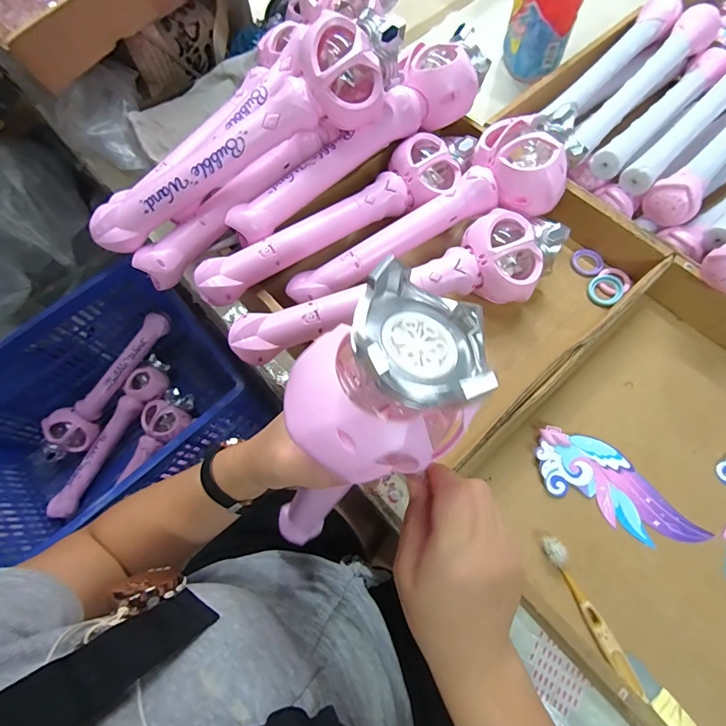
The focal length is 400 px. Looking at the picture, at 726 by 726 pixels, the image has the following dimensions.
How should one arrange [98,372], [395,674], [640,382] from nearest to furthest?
[395,674], [640,382], [98,372]

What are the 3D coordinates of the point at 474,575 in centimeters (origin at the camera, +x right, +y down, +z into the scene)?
(6.1, 11.5, 21.8)

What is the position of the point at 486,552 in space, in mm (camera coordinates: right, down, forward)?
(69, 105, 224)

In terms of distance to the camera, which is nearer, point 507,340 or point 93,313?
point 507,340

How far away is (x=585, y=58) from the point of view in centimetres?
55.4

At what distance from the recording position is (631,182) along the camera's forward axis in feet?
1.513

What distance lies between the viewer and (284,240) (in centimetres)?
43.9

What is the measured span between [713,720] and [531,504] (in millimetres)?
209

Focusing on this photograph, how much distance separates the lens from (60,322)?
2.356 feet

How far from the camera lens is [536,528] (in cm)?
39.3

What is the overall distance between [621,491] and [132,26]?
0.735 m

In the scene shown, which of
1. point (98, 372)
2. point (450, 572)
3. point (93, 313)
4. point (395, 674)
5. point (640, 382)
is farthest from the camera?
point (98, 372)

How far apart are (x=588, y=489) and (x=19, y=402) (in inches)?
37.70

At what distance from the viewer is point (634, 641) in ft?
1.162

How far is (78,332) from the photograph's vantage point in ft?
2.502

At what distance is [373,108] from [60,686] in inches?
20.77

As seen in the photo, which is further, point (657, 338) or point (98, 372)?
point (98, 372)

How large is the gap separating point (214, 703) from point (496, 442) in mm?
316

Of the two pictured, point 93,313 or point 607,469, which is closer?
point 607,469

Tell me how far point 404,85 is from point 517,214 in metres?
0.205

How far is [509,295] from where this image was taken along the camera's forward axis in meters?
0.440

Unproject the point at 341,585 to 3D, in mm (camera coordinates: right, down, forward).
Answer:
(-23, 235, 424)

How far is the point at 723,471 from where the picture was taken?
0.403m
